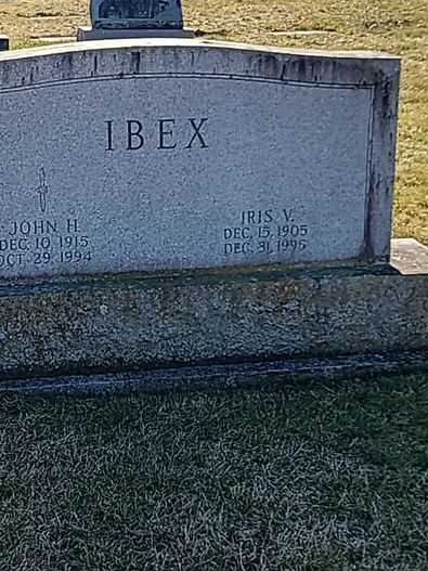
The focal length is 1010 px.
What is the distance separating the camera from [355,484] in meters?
3.46

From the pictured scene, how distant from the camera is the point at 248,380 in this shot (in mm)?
4141

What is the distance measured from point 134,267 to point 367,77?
4.12 feet

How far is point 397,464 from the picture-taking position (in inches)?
142

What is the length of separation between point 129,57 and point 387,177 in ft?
4.05

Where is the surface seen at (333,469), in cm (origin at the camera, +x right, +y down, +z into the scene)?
(41, 63, 354)

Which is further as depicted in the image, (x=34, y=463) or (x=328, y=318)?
(x=328, y=318)

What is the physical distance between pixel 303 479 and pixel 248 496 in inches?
8.7

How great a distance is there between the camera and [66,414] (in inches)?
152

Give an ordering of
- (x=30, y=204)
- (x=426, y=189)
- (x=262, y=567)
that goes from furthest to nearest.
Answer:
(x=426, y=189)
(x=30, y=204)
(x=262, y=567)

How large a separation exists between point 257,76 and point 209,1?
1429 centimetres

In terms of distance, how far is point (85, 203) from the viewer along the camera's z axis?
4.15 metres

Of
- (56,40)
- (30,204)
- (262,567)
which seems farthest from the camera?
(56,40)

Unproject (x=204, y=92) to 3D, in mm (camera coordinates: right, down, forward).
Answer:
(-40, -789, 4126)

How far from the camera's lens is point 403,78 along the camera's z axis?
11.3 m

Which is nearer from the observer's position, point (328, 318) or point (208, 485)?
point (208, 485)

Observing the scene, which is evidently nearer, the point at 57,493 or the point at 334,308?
the point at 57,493

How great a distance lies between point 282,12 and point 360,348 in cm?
1308

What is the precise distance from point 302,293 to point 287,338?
202 mm

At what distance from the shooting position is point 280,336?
4.28 meters

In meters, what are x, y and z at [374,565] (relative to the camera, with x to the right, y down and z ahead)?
(0.47, 0.82, 3.05)

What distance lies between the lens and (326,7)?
16999 millimetres

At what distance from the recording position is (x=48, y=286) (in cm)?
411
